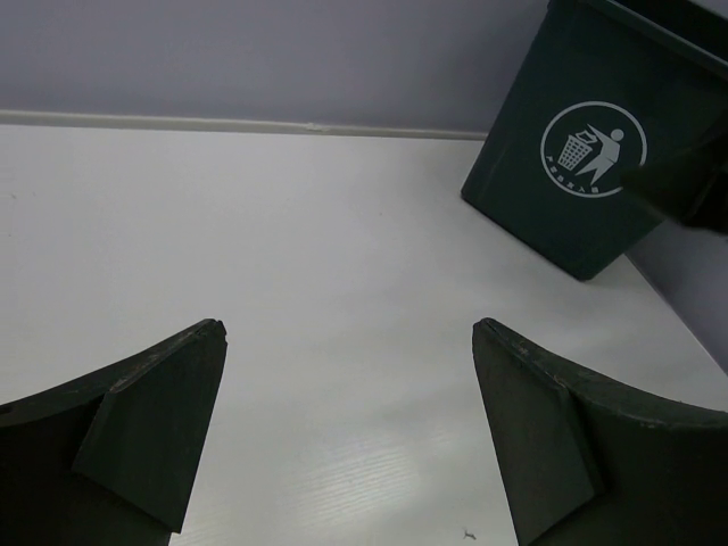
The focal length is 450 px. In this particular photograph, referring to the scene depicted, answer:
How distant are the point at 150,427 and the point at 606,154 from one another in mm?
620

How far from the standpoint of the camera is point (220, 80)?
0.670m

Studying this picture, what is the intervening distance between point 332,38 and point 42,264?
1.653 feet

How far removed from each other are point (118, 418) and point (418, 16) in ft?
2.500

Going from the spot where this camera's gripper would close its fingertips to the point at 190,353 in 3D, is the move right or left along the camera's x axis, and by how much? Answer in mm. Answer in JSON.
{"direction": "left", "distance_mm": 42}

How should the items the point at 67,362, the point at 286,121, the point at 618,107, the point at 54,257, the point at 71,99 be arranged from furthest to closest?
the point at 286,121, the point at 71,99, the point at 618,107, the point at 54,257, the point at 67,362

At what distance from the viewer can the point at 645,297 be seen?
2.416 feet

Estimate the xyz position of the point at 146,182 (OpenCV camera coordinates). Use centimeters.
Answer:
(-28.9, -12.7, 57.8)

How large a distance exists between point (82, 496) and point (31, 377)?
41.3 cm

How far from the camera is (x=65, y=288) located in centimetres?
45.8

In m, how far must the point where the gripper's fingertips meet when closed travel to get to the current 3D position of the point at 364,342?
0.378

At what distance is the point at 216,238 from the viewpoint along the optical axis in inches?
21.89

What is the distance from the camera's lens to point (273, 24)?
2.069ft

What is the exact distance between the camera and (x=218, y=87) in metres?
0.678

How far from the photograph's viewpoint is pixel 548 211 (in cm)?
66.2

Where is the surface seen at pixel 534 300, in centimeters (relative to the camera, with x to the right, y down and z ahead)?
(24.4, 3.1, 65.1)

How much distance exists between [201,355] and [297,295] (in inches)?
16.16

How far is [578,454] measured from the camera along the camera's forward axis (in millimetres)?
78

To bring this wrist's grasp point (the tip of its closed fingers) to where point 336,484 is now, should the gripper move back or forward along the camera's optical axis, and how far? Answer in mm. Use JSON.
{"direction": "forward", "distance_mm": 267}

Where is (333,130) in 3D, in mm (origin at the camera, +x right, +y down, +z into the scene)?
(-60, -266, 791)

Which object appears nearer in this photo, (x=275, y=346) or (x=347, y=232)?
(x=275, y=346)

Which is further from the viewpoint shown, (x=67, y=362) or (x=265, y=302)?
(x=265, y=302)

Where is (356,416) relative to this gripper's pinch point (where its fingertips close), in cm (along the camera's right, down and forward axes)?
(-0.5, 12.7, 31.4)

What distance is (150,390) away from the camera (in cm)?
9.9

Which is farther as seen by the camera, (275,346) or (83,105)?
(83,105)

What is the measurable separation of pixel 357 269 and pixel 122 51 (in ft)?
1.418

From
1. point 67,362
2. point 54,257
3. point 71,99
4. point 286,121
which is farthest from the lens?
point 286,121
